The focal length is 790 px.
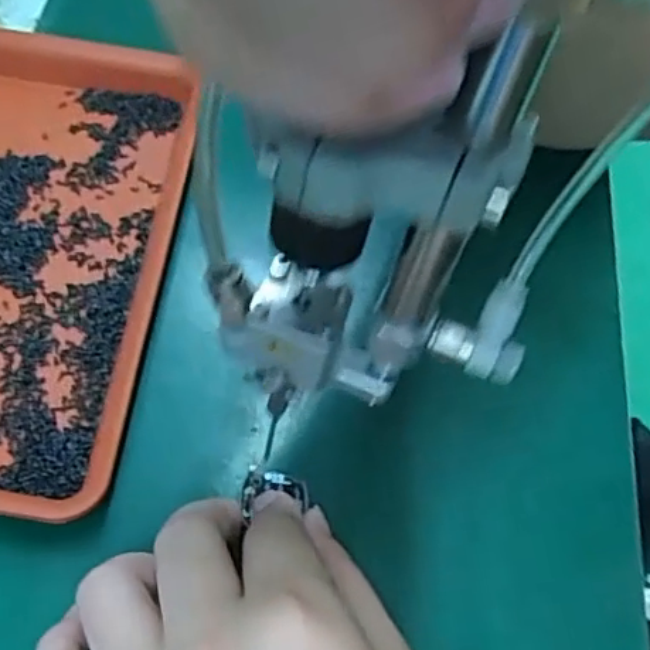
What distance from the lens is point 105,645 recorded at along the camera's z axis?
204mm

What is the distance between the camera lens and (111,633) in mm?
204

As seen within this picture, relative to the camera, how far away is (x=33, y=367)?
30.4 centimetres

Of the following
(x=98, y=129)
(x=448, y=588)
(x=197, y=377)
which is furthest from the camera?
(x=98, y=129)

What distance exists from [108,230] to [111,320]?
0.166 feet

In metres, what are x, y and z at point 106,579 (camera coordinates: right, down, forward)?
(-0.063, 0.074, 0.218)

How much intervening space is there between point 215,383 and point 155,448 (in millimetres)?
36

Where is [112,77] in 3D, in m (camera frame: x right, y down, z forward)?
(-0.104, -0.119, 0.391)

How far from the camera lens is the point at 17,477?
27.4 centimetres

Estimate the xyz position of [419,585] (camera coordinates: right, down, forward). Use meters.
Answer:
(0.033, 0.091, 0.271)

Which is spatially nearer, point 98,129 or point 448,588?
point 448,588

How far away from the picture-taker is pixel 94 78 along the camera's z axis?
391 millimetres

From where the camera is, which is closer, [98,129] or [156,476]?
[156,476]

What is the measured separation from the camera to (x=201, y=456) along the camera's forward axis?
296 millimetres

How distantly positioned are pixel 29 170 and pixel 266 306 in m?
0.203

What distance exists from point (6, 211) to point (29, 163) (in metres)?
0.031

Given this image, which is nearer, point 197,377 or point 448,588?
point 448,588

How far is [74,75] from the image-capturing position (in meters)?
0.390

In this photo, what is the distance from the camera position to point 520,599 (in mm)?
279

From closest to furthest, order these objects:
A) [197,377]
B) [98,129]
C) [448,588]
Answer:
[448,588], [197,377], [98,129]

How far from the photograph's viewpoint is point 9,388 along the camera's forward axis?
11.66 inches

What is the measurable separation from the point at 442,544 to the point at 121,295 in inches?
6.43

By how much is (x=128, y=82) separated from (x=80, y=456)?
0.200m
